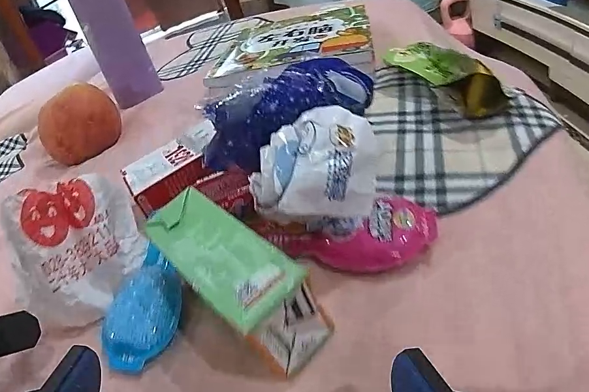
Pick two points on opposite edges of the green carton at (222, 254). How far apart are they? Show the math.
Physical size ~ 3.4 cm
Edge pixels: (193, 288), (246, 227)
Size in the image = sqrt((246 - 193)**2 + (288 - 227)**2) = 81 px
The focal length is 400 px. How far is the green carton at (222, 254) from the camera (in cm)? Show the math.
Depth = focal length * physical size / size in the image = 400 * 3.4 / 81 = 16.8 cm
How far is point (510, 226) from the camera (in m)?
0.170
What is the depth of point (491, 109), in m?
0.222
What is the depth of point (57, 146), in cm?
38.2
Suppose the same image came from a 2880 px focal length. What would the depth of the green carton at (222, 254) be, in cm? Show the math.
Depth = focal length * physical size / size in the image = 2880 * 3.4 / 81 = 120.9 cm
